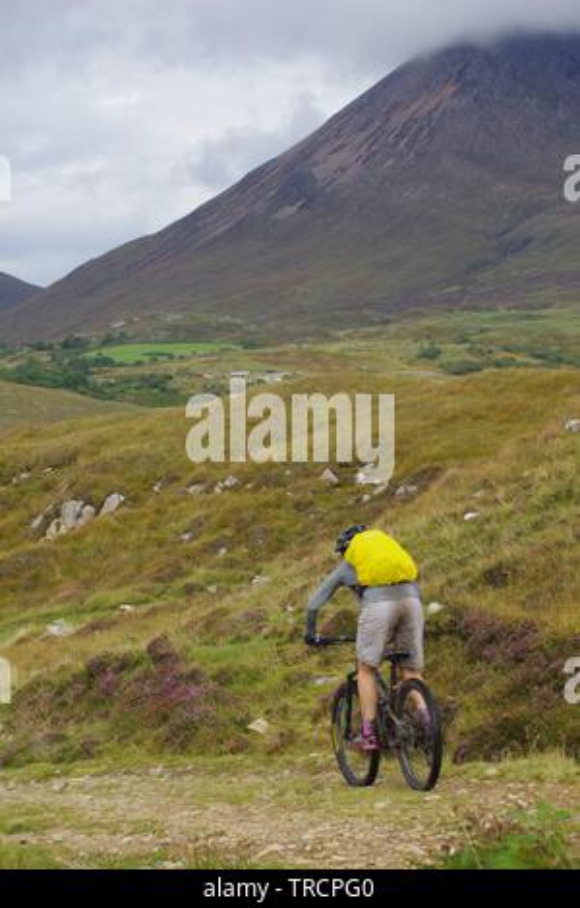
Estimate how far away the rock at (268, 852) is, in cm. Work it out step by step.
Edge pixels: (256, 854), (283, 849)
Real size ≈ 24.2 cm
Size in pixels = √((283 - 256)² + (854 - 849)²) = 27 px
Focal length ≈ 1050 px
Distance from the camera = focal length · real size / size in pixels = 1050 · 24.2 / 27 = 941.1 cm
